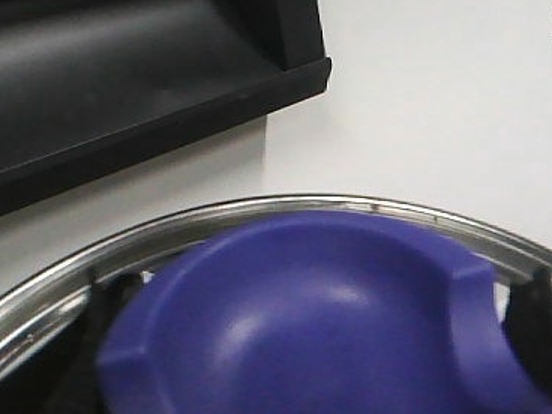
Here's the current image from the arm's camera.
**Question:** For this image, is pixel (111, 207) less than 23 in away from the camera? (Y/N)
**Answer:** Y

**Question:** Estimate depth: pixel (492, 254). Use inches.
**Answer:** 7.2

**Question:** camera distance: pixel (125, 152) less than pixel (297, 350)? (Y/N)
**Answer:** N

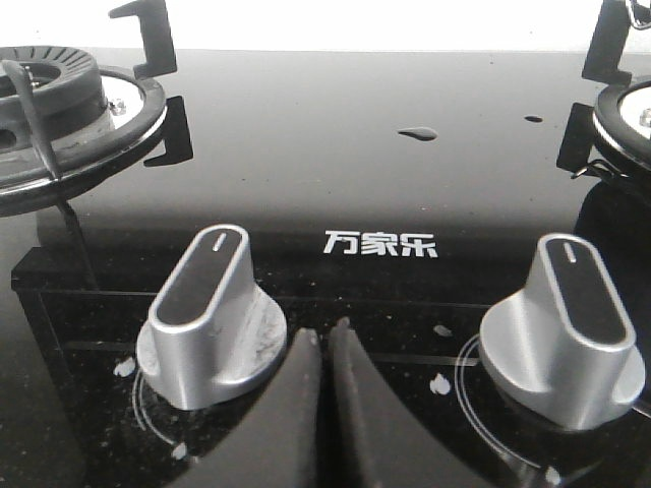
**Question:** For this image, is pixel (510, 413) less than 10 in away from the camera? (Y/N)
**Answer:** Y

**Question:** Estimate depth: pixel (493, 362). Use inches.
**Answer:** 5.4

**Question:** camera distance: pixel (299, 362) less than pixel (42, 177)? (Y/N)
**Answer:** Y

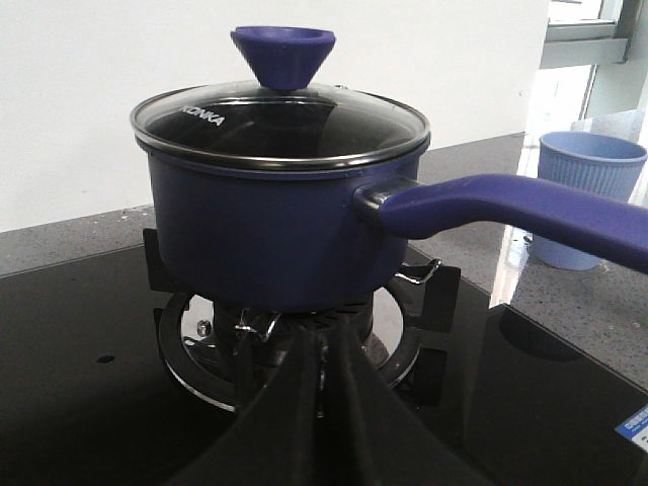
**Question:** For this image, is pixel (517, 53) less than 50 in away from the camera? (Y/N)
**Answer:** Y

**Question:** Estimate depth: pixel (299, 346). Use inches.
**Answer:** 3.9

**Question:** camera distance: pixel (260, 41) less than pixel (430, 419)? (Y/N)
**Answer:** Y

